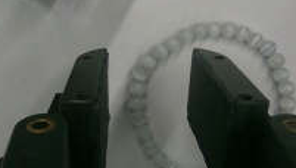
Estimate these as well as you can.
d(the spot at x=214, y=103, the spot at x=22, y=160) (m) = 0.049
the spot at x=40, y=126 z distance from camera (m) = 0.074
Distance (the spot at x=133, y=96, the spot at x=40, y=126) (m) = 0.055
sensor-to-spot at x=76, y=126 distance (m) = 0.074
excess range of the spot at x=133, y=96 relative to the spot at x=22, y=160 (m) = 0.063
